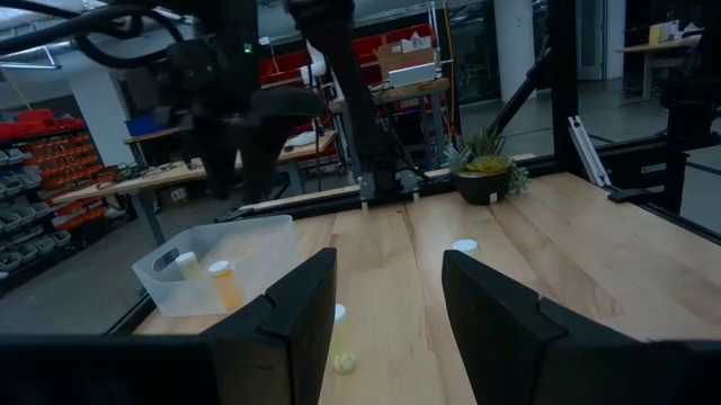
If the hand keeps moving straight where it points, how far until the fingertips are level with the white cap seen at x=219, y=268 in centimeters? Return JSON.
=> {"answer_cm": 31.3}
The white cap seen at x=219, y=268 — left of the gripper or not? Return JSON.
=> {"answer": true}
